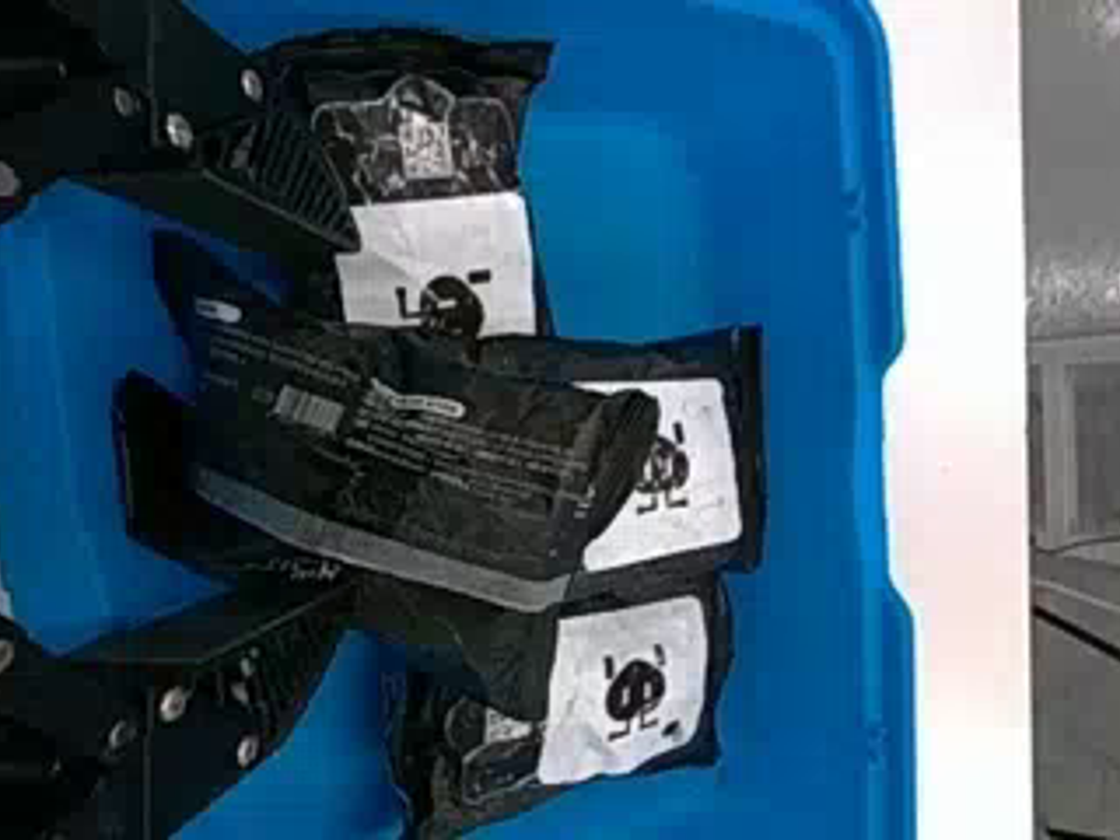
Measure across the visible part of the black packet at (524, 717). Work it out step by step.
True size ~ 12.3 cm
Edge pixels: (389, 755), (730, 661)
Size in pixels = sqrt((730 - 389)**2 + (755 - 661)**2) = 354 px
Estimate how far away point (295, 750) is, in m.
0.235
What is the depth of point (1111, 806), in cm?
191.8
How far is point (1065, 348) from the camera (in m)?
1.040
